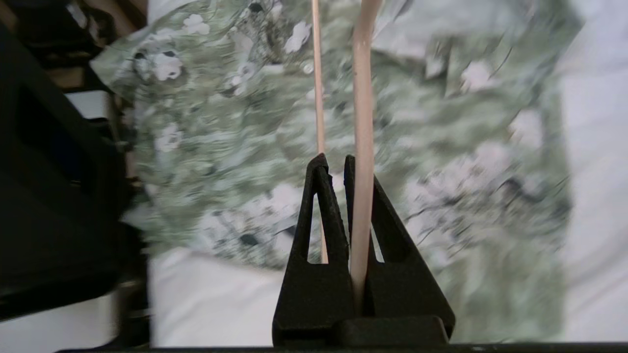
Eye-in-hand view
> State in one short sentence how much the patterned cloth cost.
The photo doesn't show what the cloth cost, so I can't tell.
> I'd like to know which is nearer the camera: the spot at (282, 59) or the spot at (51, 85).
In the depth comparison of the spot at (282, 59) and the spot at (51, 85), the closer one is the spot at (51, 85).
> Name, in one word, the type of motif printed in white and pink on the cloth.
Flowers
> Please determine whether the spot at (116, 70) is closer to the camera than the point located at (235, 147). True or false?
False.
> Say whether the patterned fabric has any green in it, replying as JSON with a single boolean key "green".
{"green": true}
